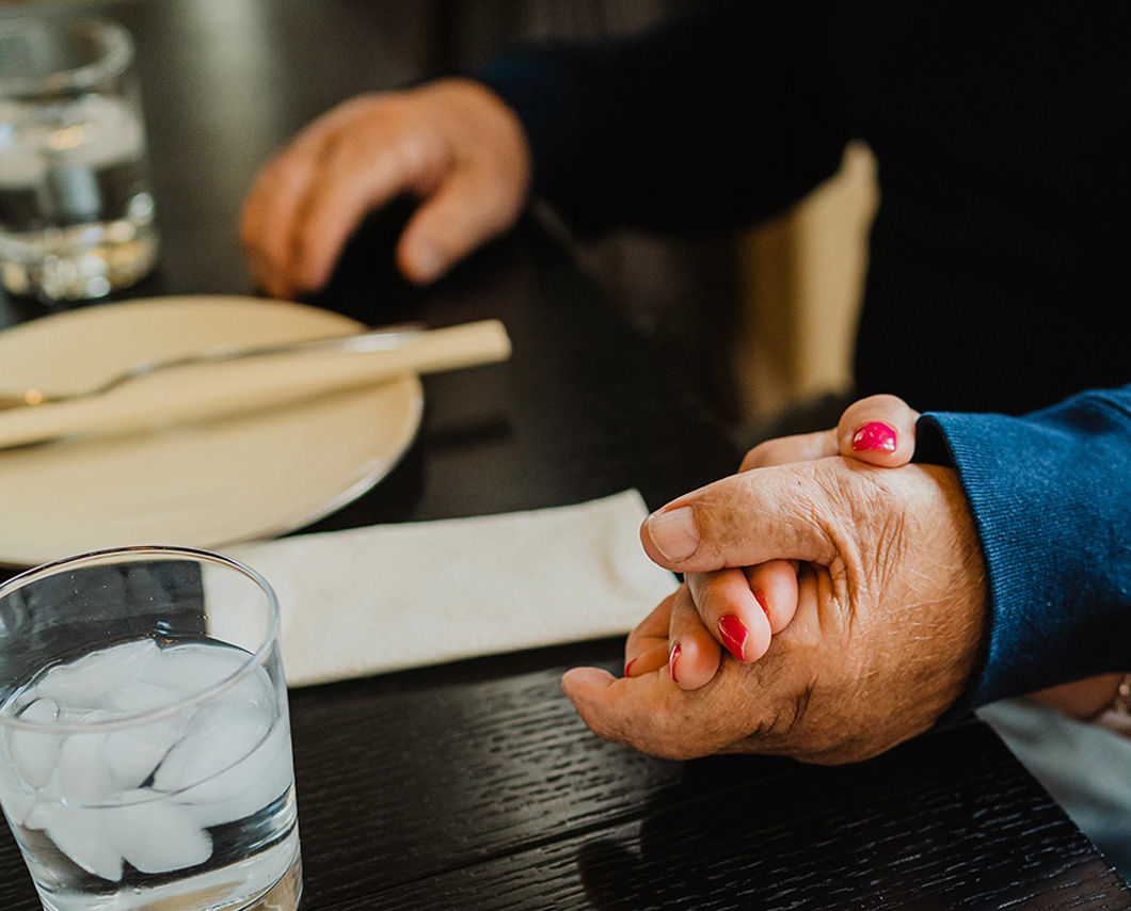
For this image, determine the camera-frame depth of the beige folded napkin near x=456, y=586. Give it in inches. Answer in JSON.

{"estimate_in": 24.6}

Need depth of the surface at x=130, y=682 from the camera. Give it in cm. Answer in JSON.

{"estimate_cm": 49.5}

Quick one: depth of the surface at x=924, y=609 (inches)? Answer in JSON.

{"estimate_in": 21.7}

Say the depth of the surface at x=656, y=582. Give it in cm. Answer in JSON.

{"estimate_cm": 62.4}

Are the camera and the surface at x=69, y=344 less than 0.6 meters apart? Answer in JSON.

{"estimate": false}

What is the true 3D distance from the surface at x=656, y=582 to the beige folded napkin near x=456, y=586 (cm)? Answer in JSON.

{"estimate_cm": 6.9}

